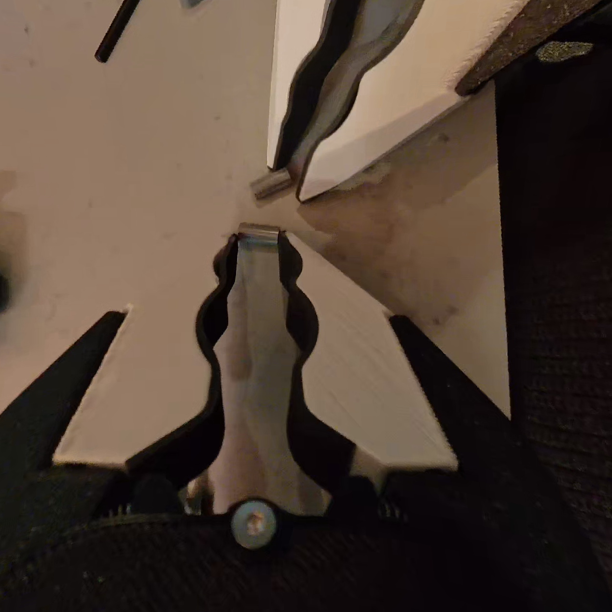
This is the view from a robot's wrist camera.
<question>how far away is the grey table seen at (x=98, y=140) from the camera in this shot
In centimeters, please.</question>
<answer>Looking through the camera, the grey table seen at (x=98, y=140) is about 15.3 centimeters away.</answer>
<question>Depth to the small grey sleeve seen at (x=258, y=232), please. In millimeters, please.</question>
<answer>Looking through the camera, the small grey sleeve seen at (x=258, y=232) is about 149 millimeters away.</answer>
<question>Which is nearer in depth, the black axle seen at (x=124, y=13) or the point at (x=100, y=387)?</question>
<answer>Weighing the black axle seen at (x=124, y=13) against the point at (x=100, y=387) for camera distance, the nearer is the point at (x=100, y=387).</answer>
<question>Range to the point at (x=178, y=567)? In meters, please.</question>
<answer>The point at (x=178, y=567) lies at roughly 0.049 meters from the camera.</answer>
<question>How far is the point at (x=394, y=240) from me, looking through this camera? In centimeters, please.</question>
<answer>Relative to the camera, the point at (x=394, y=240) sits at a depth of 15.5 centimeters.</answer>
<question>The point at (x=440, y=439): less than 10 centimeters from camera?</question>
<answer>yes</answer>
